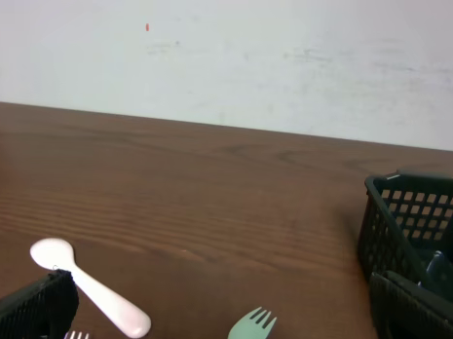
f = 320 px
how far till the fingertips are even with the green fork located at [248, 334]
about 9.7 centimetres
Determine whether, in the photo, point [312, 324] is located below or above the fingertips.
below
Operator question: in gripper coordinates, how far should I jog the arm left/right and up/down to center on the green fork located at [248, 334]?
right 2.4 centimetres, down 14.8 centimetres
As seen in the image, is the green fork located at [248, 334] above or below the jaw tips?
below
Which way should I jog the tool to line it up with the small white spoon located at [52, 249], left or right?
left
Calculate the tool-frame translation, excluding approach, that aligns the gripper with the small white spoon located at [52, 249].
left 16.7 centimetres, down 13.3 centimetres
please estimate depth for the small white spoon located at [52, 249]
about 31.5 centimetres
